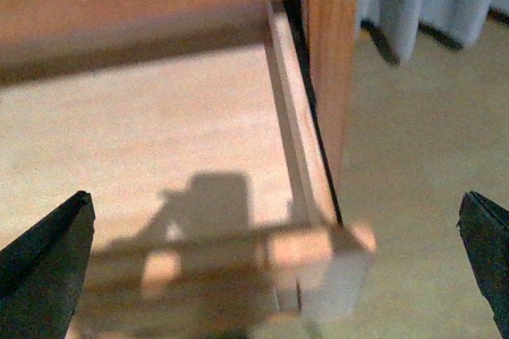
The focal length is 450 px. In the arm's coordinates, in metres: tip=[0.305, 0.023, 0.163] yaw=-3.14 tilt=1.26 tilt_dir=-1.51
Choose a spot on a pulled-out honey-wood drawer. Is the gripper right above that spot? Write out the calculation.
Pulled-out honey-wood drawer: pixel (101, 149)
Where the gripper would land: below the picture
Offset right in the picture ≈ -0.172 m
Offset up in the picture ≈ 0.193 m
Picture right, in the arm's axes = (cos(yaw), sin(yaw)) = (cos(-3.14), sin(-3.14)) = (-1.000, -0.002)
Picture up, in the arm's axes = (-sin(yaw), cos(yaw)) = (0.002, -1.000)
Move = offset right · picture right + offset up · picture up = -0.172 · (-1.000, -0.002) + 0.193 · (0.002, -1.000) = (0.172, -0.193) m
Goal = tip + move = (0.305, 0.023) + (0.172, -0.193) = (0.477, -0.170) m
Distance to move = √(0.172² + (-0.193)²) = 0.259 m
Lined up (within 0.02 m)? 0.259 ≥ 0.02, so no
